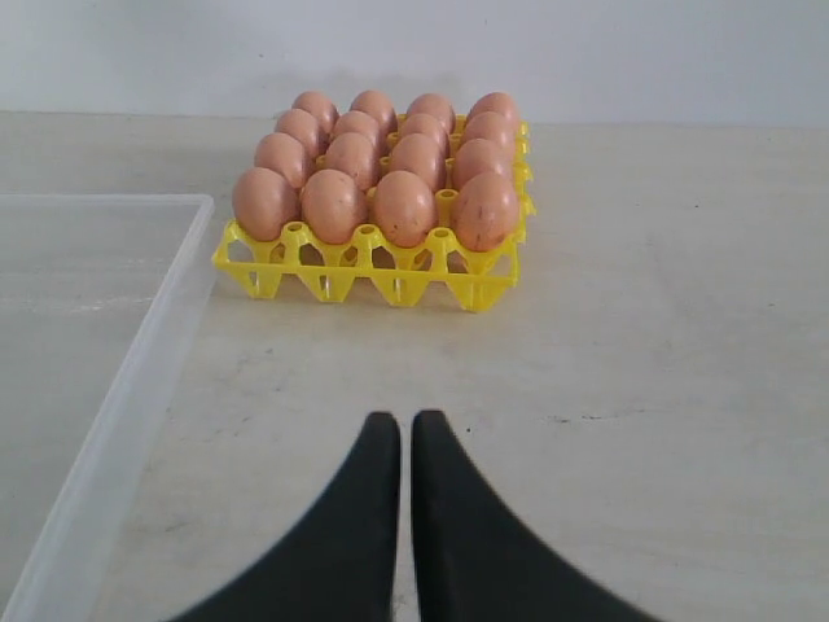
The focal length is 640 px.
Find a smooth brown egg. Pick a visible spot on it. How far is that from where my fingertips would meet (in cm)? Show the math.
Where the fingertips would meet: at (409, 454), depth ≈ 12.0 cm
Smooth brown egg: at (404, 200), depth ≈ 41.7 cm
Ahead = object depth − fingertip depth = 41.7 − 12.0 = 29.7 cm
Right of the fingertips ≈ -0.4 cm
Down from the fingertips ≈ -8.7 cm
Total distance = √(ahead² + right² + down²) = √(29.7² + (-0.4)² + (-8.7)²) = 31.0 cm
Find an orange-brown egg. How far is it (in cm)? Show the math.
Pixel: (419, 156)
Opposite edges: (396, 146), (444, 171)
Span in pixels = √((444 − 396)² + (171 − 146)²) = 54 px
True span ≈ 3.9 cm
Distance = focal length × true span / span in pixels = 640 × 3.9 / 54 = 46.2 cm
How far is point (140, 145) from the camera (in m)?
0.64
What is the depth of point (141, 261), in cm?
47.4
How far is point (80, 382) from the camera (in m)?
0.37
